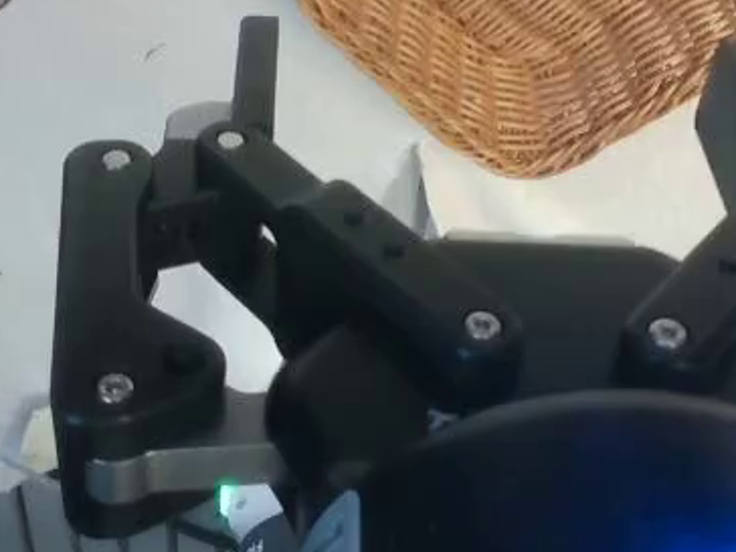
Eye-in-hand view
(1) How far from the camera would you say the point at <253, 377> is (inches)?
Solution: Close to 33.6in.
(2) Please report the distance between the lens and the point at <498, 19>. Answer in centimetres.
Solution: I'd estimate 62.2cm.
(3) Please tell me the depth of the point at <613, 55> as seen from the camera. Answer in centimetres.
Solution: I'd estimate 62.7cm.
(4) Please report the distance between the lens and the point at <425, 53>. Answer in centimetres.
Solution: It's 60.7cm away.
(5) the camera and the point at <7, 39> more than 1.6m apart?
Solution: No
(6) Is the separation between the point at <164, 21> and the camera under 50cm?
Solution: No
